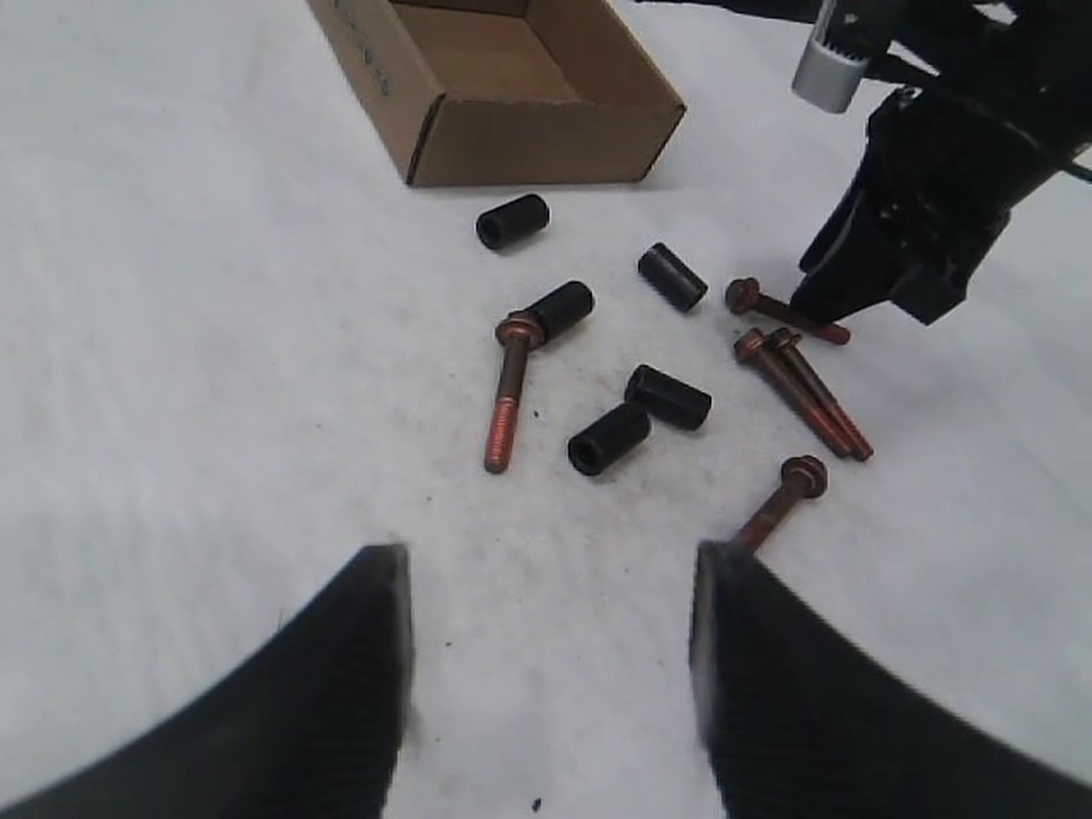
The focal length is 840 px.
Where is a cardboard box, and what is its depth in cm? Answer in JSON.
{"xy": [468, 118], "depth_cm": 36.1}
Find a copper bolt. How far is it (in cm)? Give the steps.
Position in the image: (753, 350)
Edge pixels: (740, 337), (849, 446)
Size in the image = sqrt((849 - 740)^2 + (446 - 337)^2) = 154 px
True size ≈ 6.8 cm
Distance from the camera = focal length * true size / size in the image = 840 * 6.8 / 154 = 37.1 cm
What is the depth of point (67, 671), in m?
0.212
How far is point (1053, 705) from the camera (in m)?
0.336
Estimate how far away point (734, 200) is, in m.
0.482
